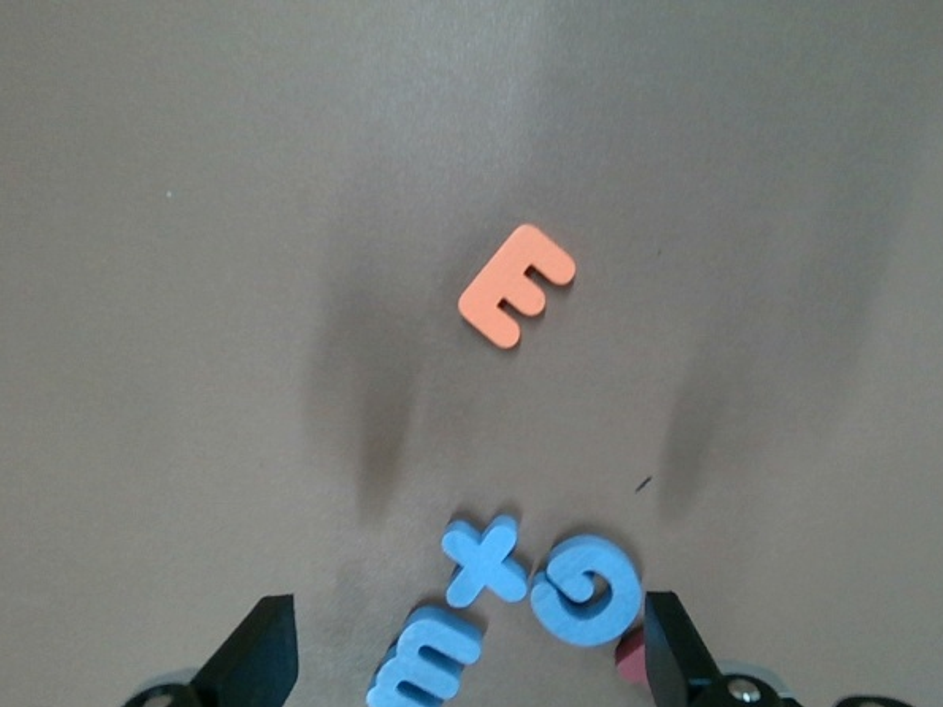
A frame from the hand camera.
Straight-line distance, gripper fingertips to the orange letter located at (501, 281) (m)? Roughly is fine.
Approximately 0.09 meters.
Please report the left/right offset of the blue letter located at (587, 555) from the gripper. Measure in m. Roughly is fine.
Around 0.03 meters to the right.
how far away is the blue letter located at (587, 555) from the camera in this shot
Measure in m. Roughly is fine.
Maybe 0.18 meters.
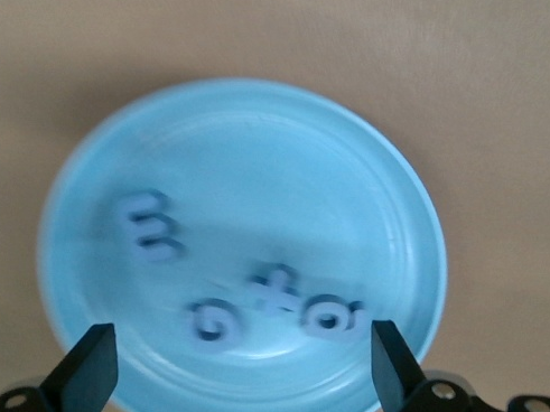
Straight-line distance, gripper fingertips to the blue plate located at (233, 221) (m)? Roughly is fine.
Approximately 0.07 meters.
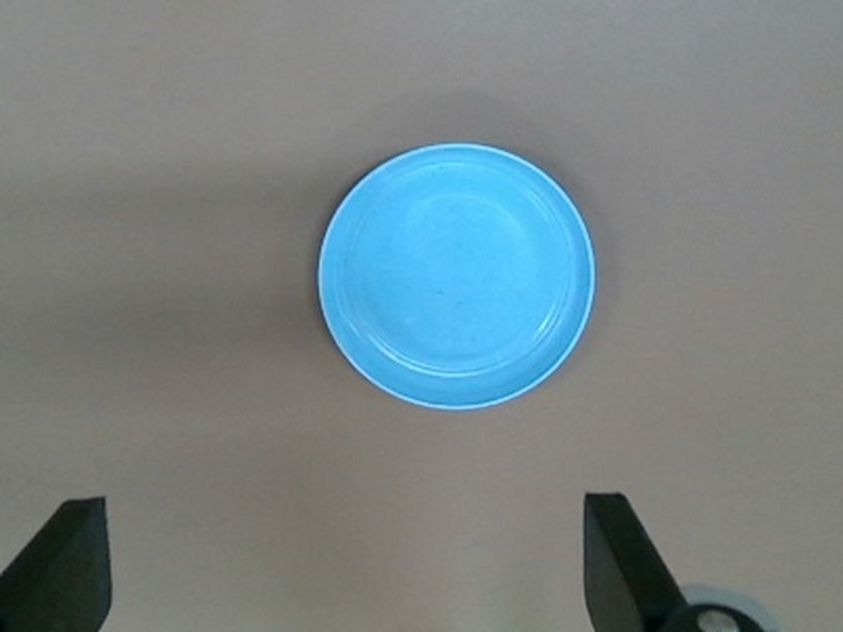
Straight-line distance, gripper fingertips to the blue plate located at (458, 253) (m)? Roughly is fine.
Approximately 0.43 meters.
